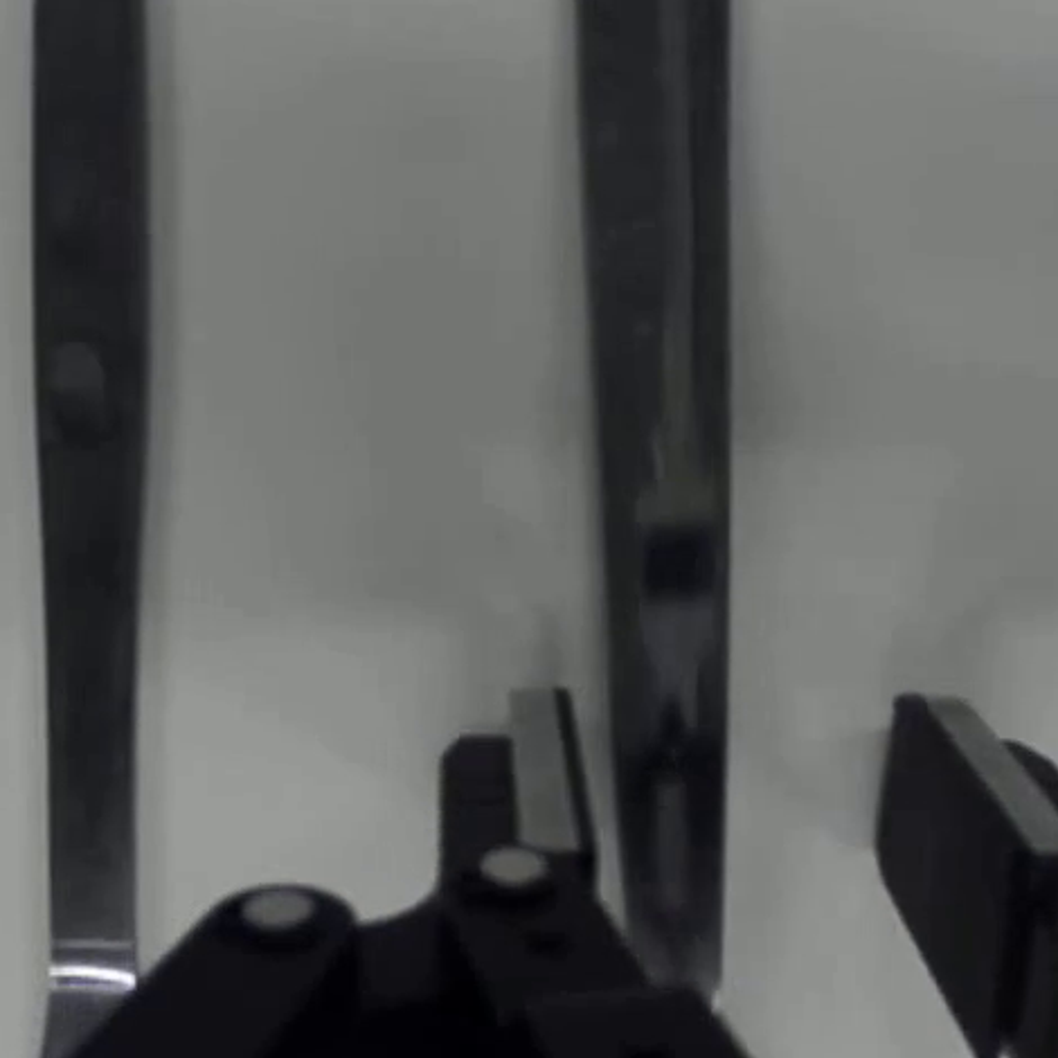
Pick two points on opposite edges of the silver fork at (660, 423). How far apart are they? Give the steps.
True size ≈ 1.4 cm
Endpoints: (593, 423), (730, 423)
Apparent size = 730 − 593 = 137 px
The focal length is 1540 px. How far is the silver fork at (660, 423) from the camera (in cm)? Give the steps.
Distance = focal length × true size ÷ apparent size = 1540 × 1.4 ÷ 137 = 15.7 cm
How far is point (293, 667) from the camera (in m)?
0.166
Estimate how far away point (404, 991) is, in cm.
11.6
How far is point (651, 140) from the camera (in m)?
0.157
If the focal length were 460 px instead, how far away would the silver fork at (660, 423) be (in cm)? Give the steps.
Distance = focal length × true size ÷ apparent size = 460 × 1.4 ÷ 137 = 4.7 cm
